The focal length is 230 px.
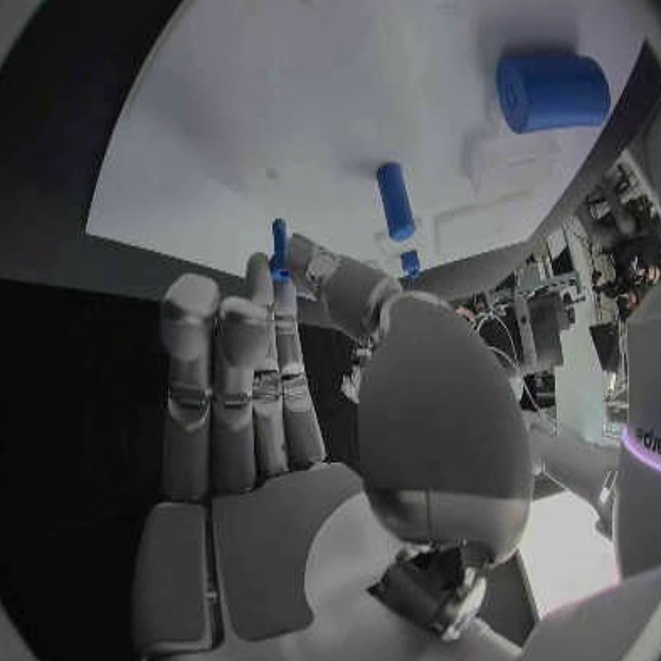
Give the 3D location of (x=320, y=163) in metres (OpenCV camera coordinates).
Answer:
(-0.006, -0.080, 0.121)

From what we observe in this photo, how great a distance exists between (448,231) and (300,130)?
0.197m

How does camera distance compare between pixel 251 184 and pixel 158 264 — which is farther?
pixel 158 264

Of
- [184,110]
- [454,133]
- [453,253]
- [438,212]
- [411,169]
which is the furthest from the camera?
[453,253]

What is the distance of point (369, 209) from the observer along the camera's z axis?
182 mm

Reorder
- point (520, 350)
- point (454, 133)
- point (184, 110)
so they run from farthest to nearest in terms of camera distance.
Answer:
point (520, 350), point (454, 133), point (184, 110)

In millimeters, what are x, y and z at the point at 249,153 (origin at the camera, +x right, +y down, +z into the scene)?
(-42, -75, 101)

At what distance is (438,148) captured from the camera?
12.3 cm

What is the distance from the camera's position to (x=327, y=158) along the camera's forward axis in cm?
11.8

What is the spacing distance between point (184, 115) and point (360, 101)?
0.081 meters

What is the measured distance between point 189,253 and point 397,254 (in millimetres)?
240

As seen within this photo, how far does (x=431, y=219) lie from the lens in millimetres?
208

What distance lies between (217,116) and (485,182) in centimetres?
20.0

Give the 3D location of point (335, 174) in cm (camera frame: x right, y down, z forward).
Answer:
(0.4, -8.1, 13.3)

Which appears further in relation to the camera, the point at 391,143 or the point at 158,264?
the point at 158,264

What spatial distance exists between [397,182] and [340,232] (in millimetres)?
98

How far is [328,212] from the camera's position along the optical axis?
0.178 metres

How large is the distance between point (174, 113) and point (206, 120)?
0.049ft

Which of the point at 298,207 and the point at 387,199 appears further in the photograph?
the point at 298,207

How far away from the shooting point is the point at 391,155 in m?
0.127

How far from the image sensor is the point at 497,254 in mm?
328

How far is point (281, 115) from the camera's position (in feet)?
0.279

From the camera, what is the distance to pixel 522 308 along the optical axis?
3.457 ft
